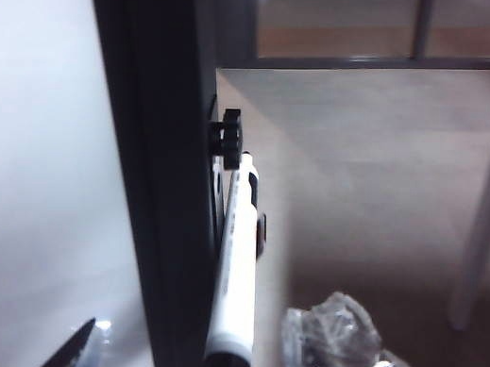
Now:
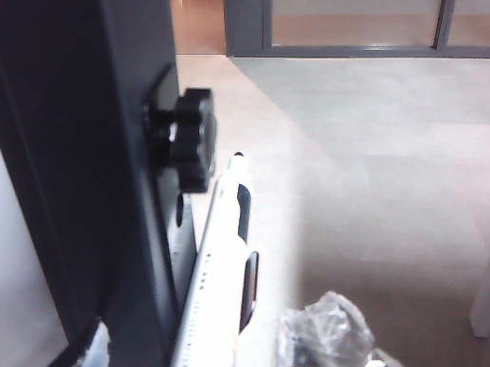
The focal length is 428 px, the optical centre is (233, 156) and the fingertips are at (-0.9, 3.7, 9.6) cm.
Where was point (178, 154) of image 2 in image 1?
[226, 146]
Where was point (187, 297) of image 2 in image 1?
[222, 240]
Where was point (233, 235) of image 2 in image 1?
[248, 203]
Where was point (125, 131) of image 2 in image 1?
[203, 131]
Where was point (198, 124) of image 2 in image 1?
[236, 129]
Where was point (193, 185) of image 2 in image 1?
[235, 163]
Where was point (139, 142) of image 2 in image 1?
[206, 139]
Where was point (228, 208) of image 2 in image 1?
[244, 187]
